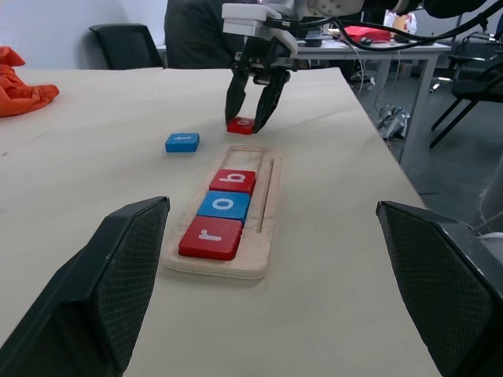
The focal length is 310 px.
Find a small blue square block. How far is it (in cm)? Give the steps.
Pixel: (224, 204)
Edges: (202, 200), (247, 208)
Size in the image = sqrt((247 - 202)^2 + (208 - 200)^2) = 46 px
Actual size ≈ 3.1 cm
Distance = focal length * actual size / size in the image = 310 * 3.1 / 46 = 20.9 cm
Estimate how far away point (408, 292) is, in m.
0.084
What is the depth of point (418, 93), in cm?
150.2
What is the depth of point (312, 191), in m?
0.239
